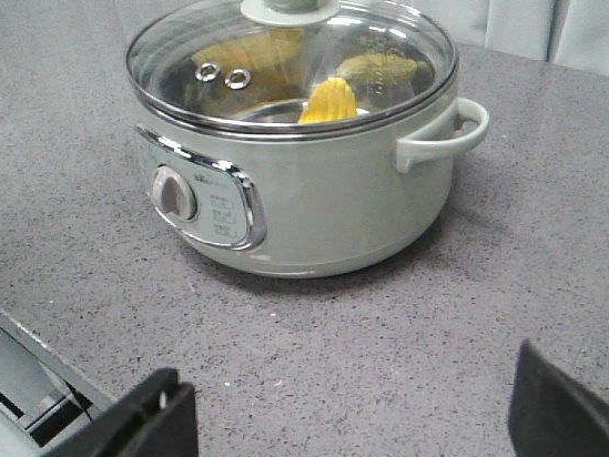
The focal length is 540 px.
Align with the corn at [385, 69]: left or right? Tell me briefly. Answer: Should be right.
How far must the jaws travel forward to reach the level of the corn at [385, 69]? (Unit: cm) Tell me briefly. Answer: About 40.3 centimetres.
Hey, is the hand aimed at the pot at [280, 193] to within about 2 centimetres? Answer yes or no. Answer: No.
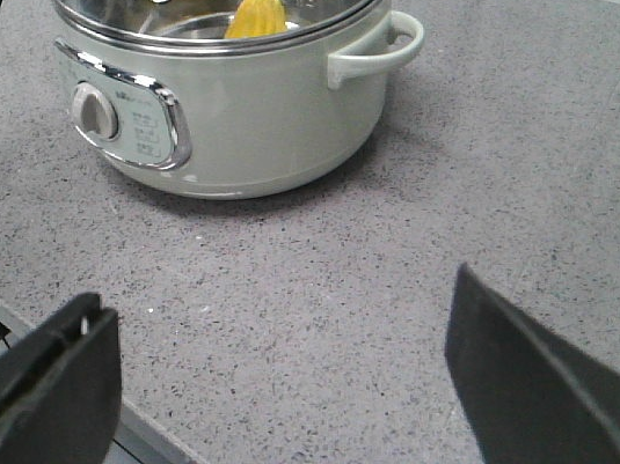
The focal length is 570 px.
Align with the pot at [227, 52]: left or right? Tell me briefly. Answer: Should be left.
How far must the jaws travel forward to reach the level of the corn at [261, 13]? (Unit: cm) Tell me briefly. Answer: About 37.4 centimetres.
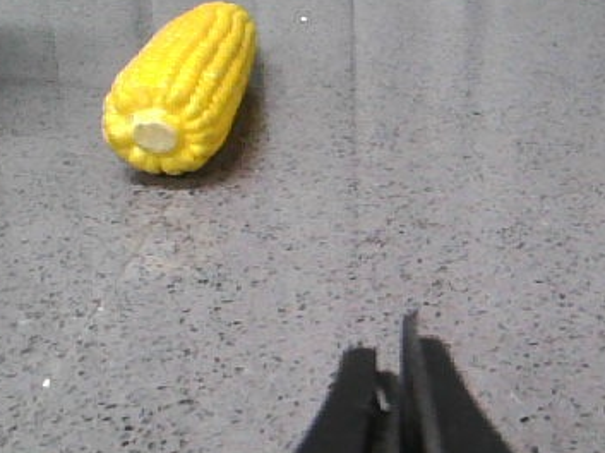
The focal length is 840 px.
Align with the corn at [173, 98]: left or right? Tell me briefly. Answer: Should be left.
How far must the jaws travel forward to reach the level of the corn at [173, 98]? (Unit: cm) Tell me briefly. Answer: About 22.5 centimetres.
